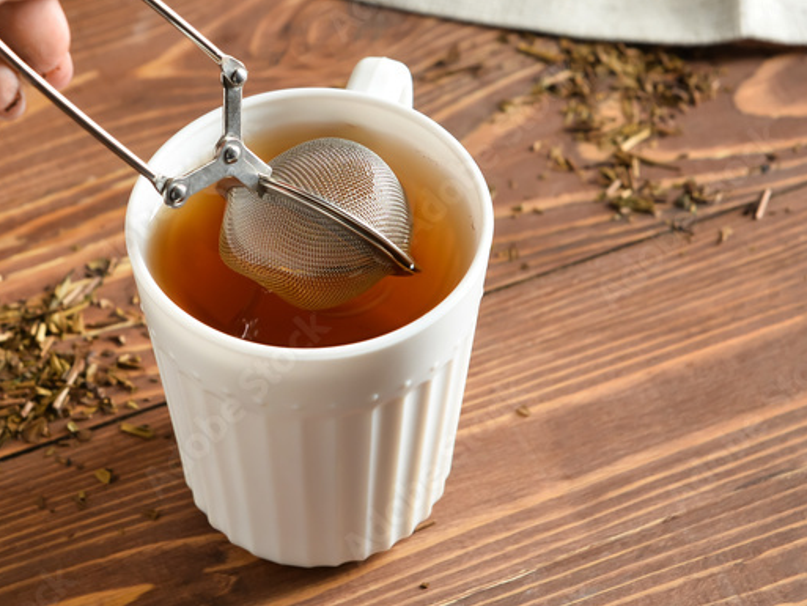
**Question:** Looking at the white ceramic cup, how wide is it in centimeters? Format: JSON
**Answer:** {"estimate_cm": 7}

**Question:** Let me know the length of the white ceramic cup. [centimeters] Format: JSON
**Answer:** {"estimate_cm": 12}

